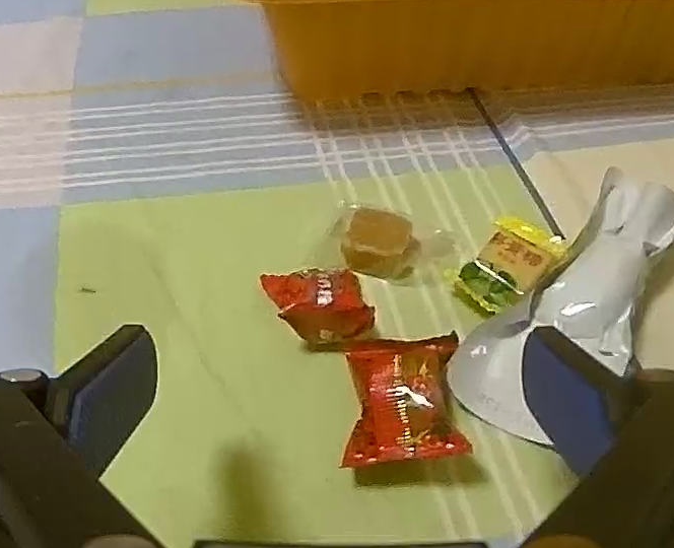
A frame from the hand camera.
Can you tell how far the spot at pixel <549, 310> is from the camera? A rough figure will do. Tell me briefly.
Roughly 22 cm from the viewpoint.

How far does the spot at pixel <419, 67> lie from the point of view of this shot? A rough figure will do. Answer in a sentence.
The spot at pixel <419, 67> sits about 31 cm away.

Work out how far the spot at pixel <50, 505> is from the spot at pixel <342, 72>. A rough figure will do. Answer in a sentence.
I'd say 26 cm.

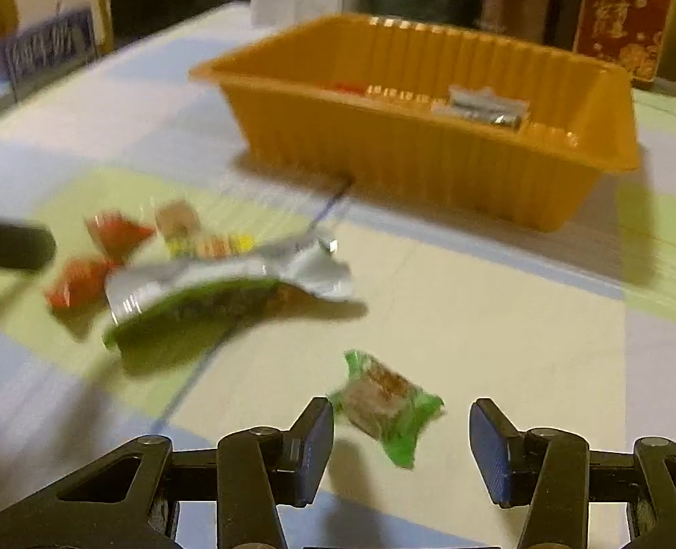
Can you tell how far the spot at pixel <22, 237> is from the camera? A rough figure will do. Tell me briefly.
Roughly 17 cm from the viewpoint.

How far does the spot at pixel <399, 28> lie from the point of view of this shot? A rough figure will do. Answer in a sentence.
The spot at pixel <399, 28> sits about 41 cm away.

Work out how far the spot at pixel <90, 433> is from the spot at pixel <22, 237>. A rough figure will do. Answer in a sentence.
I'd say 8 cm.

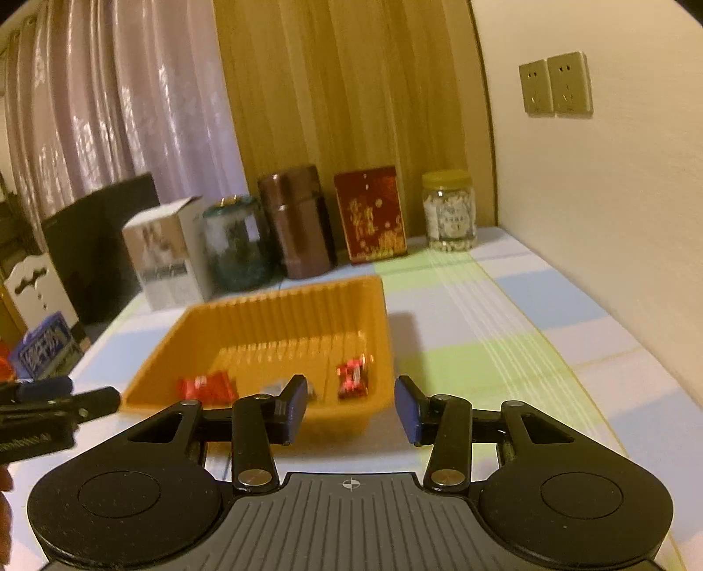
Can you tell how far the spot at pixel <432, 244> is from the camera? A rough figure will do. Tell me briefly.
Roughly 60 cm from the viewpoint.

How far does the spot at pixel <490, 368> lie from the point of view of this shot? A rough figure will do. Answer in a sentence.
The spot at pixel <490, 368> sits about 32 cm away.

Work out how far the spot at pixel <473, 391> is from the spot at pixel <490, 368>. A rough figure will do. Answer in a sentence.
I'd say 4 cm.

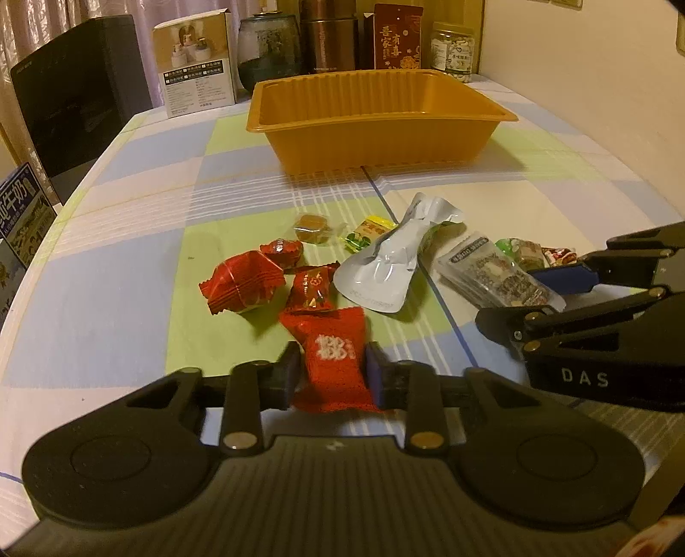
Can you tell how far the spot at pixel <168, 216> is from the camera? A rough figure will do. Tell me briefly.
Roughly 27 cm from the viewpoint.

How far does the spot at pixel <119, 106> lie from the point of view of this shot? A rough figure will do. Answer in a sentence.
The spot at pixel <119, 106> sits about 58 cm away.

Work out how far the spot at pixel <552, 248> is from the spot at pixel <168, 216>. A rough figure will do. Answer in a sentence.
I'd say 34 cm.

